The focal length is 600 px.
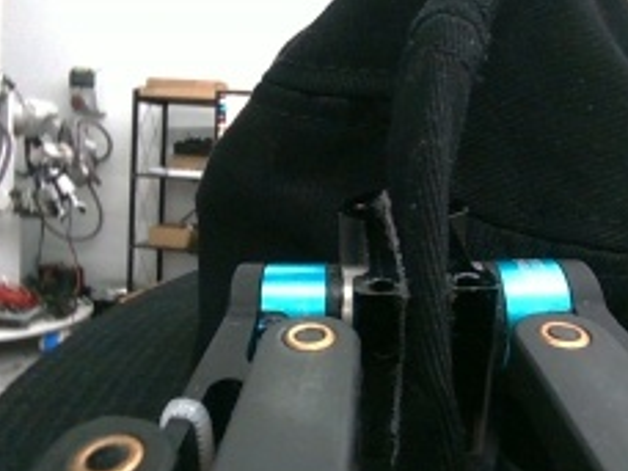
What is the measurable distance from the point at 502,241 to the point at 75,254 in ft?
11.688

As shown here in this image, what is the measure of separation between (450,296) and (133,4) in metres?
3.529

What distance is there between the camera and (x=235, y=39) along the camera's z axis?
10.203ft

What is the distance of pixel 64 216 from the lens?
2.999 metres

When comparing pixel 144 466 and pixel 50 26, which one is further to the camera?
pixel 50 26

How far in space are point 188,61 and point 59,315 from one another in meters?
1.438

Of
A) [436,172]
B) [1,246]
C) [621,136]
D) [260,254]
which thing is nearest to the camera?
[436,172]

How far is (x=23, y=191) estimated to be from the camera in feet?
9.567

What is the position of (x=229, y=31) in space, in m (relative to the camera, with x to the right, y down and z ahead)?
(-0.436, -1.066, 3.115)

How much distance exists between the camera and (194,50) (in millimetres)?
3170

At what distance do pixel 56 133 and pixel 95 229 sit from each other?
0.568m

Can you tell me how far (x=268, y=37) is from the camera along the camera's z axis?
306.5 cm

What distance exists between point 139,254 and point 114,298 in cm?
33.0

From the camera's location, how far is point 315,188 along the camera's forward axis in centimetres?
14.0

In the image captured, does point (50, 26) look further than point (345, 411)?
Yes

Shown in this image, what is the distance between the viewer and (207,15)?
10.284ft

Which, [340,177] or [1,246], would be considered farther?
[1,246]

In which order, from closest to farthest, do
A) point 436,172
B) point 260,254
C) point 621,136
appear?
point 436,172 → point 621,136 → point 260,254

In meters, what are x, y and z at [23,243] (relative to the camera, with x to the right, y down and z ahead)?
(-1.518, 0.041, 3.186)

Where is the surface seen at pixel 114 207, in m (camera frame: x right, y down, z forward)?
(-1.100, -0.155, 3.347)

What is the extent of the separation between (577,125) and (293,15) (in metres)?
3.109

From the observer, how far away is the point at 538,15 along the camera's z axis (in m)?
0.121

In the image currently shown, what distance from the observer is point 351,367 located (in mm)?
68
